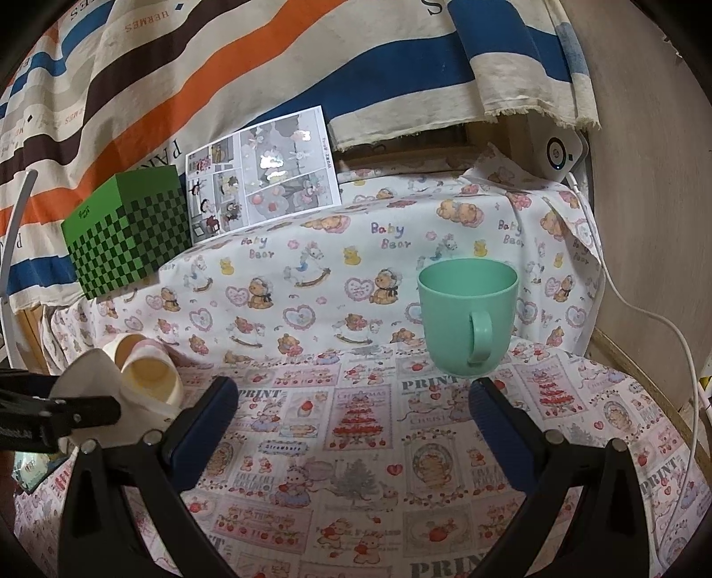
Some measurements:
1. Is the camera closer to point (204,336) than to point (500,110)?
Nope.
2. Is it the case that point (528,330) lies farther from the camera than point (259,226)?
Nope.
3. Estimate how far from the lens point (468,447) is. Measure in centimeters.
16.4
